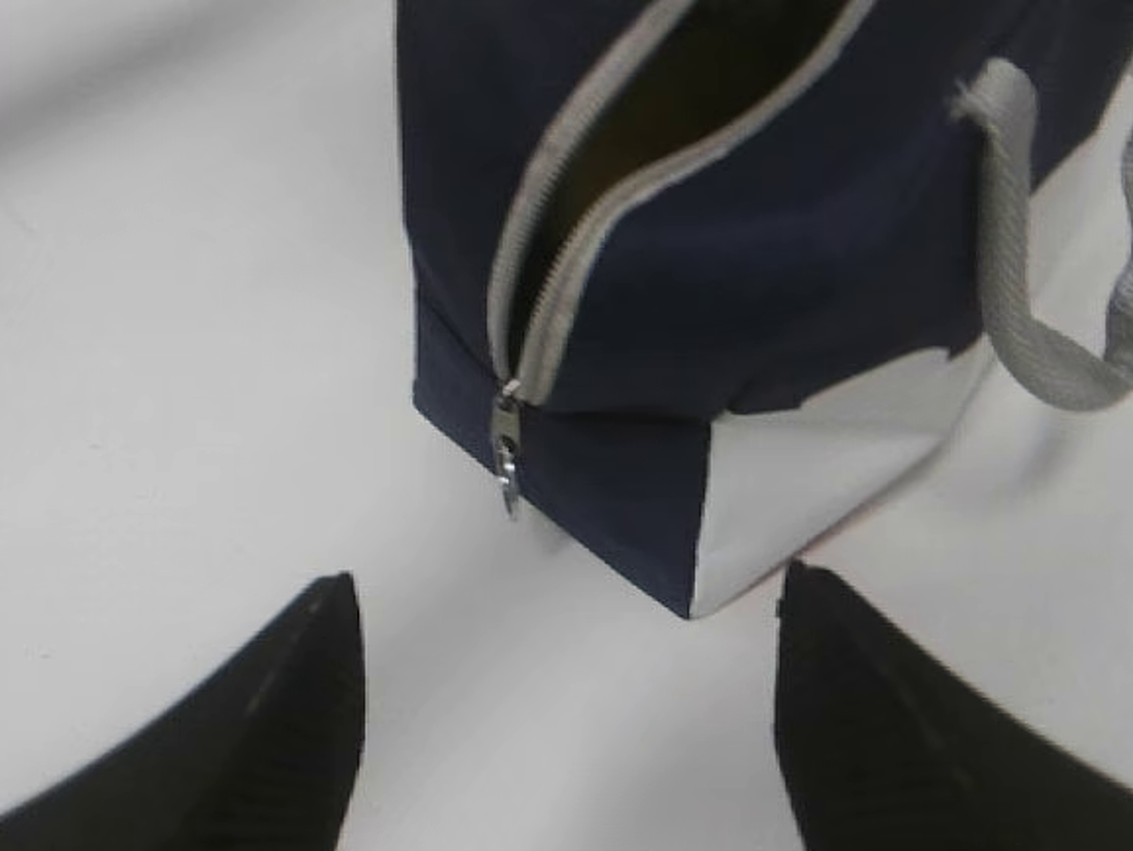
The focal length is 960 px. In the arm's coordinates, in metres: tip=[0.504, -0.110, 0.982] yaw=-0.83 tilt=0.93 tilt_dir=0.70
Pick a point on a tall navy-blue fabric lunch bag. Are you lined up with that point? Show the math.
Tall navy-blue fabric lunch bag: pixel (770, 295)
Going straight down, the gripper lands at: (518, 833)
Offset right in the picture ≈ 0.045 m
Offset up in the picture ≈ 0.082 m
Picture right, in the arm's axes = (cos(yaw), sin(yaw)) = (cos(-0.83), sin(-0.83)) = (0.675, -0.738)
Picture up, in the arm's axes = (-sin(yaw), cos(yaw)) = (0.738, 0.675)
Move = offset right × picture right + offset up × picture up = 0.045 × (0.675, -0.738) + 0.082 × (0.738, 0.675) = (0.091, 0.022) m
Goal = tip + move = (0.504, -0.110) + (0.091, 0.022) = (0.595, -0.088) m
Distance to move = √(0.091² + 0.022²) = 0.094 m
Lined up (within 0.02 m)? 0.094 ≥ 0.02, so no
